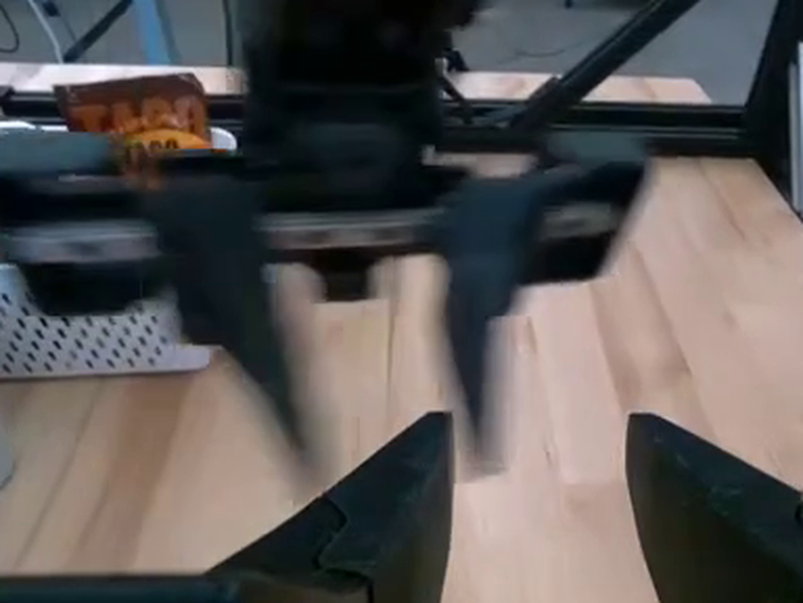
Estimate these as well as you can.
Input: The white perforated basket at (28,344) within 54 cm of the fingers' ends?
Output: Yes
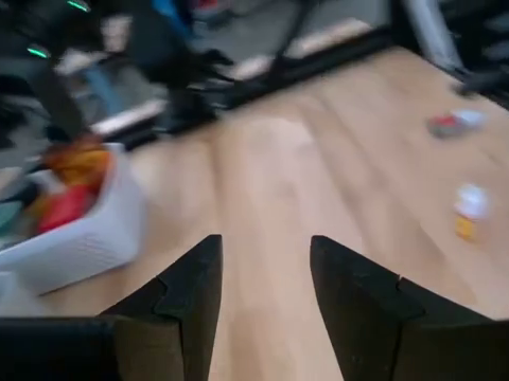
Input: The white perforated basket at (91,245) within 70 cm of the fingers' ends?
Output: Yes
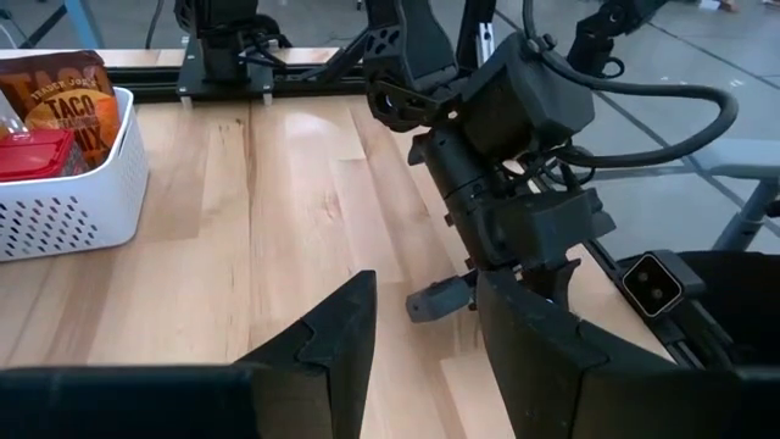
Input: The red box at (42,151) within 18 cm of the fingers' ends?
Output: No
